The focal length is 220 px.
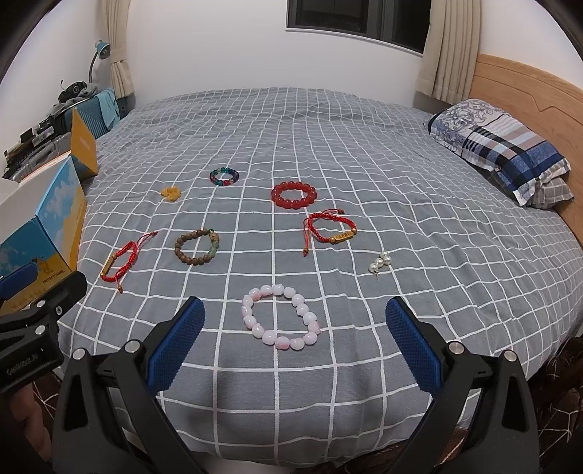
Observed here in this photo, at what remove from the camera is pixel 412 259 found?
274 mm

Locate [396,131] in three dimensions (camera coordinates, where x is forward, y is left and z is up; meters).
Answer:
(0.801, -0.414, 0.445)

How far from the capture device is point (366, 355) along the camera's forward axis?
0.574 feet

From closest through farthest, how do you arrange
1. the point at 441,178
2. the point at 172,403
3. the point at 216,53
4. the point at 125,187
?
the point at 172,403
the point at 125,187
the point at 441,178
the point at 216,53

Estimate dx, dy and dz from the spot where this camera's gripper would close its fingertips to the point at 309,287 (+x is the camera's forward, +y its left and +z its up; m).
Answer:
(0.103, -0.011, -0.015)

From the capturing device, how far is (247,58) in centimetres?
89.8

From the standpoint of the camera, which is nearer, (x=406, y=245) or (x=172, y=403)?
(x=172, y=403)

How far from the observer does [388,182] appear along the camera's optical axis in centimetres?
42.4

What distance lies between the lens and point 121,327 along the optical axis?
166 mm

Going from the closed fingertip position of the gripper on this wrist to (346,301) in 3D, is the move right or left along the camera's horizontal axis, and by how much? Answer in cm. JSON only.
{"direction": "right", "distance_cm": 4.8}

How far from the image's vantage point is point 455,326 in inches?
7.57

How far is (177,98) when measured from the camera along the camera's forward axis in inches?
37.28

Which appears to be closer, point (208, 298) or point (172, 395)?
point (172, 395)

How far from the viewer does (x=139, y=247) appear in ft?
0.854

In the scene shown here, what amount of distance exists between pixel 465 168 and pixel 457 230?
461 millimetres

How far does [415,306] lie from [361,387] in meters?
0.113

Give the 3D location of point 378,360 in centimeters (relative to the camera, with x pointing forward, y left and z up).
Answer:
(17.1, -7.2, -10.9)

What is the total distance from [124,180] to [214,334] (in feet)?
1.459

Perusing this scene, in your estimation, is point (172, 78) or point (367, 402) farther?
point (172, 78)

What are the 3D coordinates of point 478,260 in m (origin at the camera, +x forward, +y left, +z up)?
(0.272, -0.289, -0.036)

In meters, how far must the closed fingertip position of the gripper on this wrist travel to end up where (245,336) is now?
0.085

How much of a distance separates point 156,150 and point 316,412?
726mm

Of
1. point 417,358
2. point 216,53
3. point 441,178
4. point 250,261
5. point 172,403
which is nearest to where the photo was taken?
point 417,358

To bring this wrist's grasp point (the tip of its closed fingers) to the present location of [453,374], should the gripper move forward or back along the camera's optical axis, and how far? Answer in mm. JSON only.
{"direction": "back", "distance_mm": 81}

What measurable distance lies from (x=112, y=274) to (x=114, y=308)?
6.3 centimetres

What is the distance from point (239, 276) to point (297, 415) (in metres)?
0.153

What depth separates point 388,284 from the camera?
245mm
